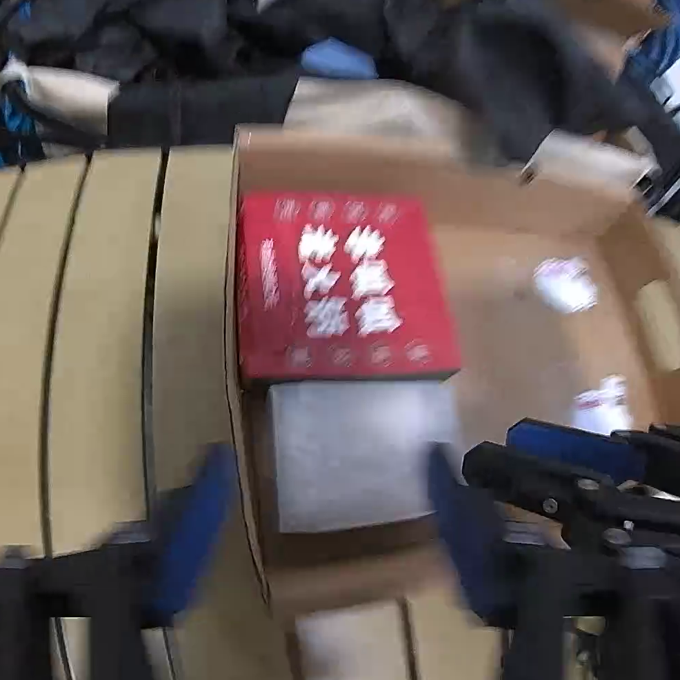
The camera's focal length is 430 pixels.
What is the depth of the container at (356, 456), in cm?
18.1
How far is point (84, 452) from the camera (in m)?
0.18
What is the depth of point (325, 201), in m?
0.22
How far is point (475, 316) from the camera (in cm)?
25.5
